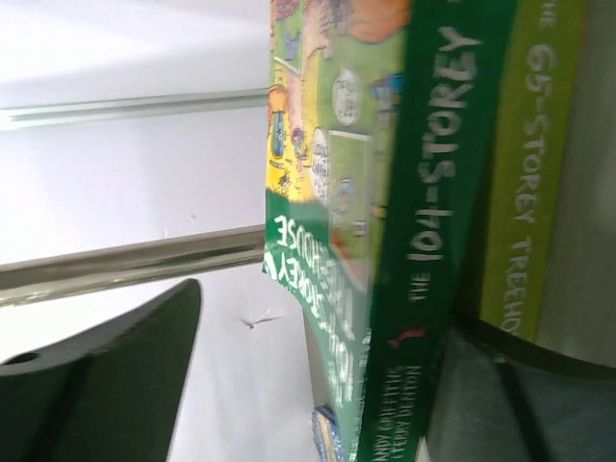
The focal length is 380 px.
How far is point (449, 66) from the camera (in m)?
0.07
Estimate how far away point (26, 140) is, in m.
0.63
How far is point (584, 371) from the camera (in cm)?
6.3
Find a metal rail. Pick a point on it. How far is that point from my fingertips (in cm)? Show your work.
Where the fingertips would meet: at (298, 285), depth: about 14.9 cm
Metal rail: at (52, 278), depth: about 21.1 cm
Ahead = object depth - fingertip depth = 21.1 - 14.9 = 6.2 cm
Right of the fingertips: about -14.1 cm
Down from the fingertips: about 0.5 cm
Distance = sqrt(ahead^2 + right^2 + down^2) = sqrt(6.2^2 + (-14.1)^2 + 0.5^2) = 15.4 cm
